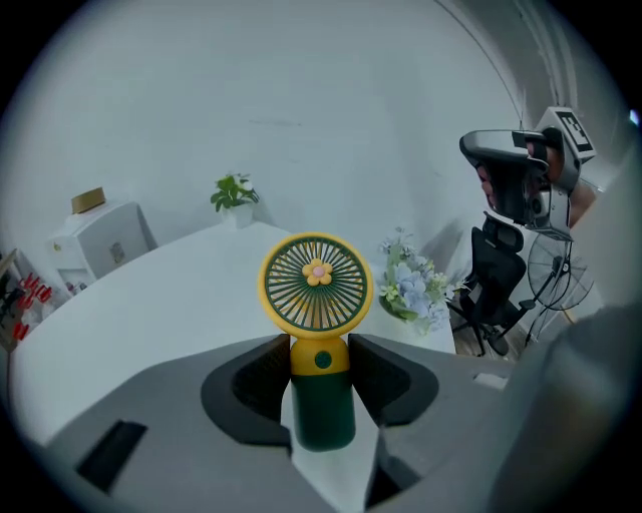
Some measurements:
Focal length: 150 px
Input: what is distance between pixel (204, 327) and pixel (360, 185)
Use inches. Format: JSON
Output: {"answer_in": 25.2}
Input: Taking depth into account, what's the distance between pixel (405, 135) and pixel (402, 195), in inches? Format: JSON
Output: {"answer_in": 10.5}
Input: Depth estimate for pixel (328, 153), please. Use inches. Format: JSON
Output: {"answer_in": 18.5}
Input: In this picture, how far from the camera is pixel (204, 327), in inches? Format: JSON
Output: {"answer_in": 6.4}
Input: Find the distance between pixel (192, 241) and pixel (314, 307). Use inches. Format: JSON
Output: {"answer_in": 15.7}
Input: What's the distance from my viewpoint to pixel (314, 307), in inches? Format: JSON
Output: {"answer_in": 4.0}
Input: Quick sanity check: pixel (360, 185) more than 10 inches out from the camera? Format: JSON
Output: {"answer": true}
Input: Pixel (405, 135) and pixel (192, 241): which of them is farther from the lens? Format: JSON
Output: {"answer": "pixel (405, 135)"}
